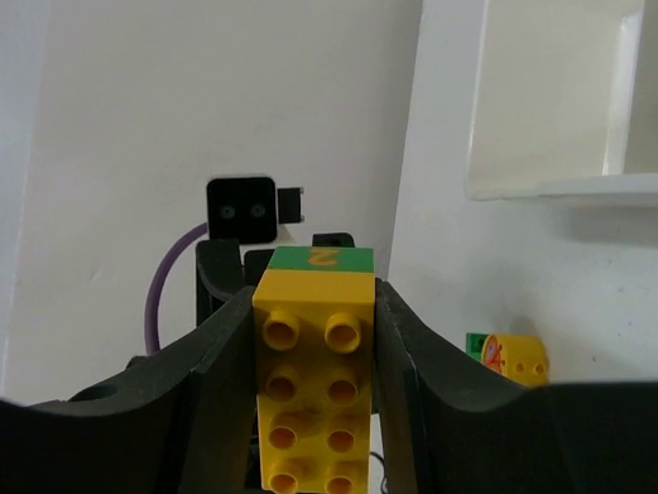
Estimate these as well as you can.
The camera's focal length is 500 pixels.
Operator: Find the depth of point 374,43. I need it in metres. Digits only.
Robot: 0.803
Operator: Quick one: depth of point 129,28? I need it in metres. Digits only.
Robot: 0.735
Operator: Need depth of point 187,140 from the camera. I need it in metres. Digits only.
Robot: 0.765
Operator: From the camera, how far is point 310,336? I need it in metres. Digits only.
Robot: 0.126
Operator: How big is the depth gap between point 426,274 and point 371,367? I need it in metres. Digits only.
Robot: 0.484
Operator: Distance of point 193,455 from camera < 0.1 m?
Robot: Yes
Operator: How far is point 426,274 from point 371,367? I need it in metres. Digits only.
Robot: 0.496
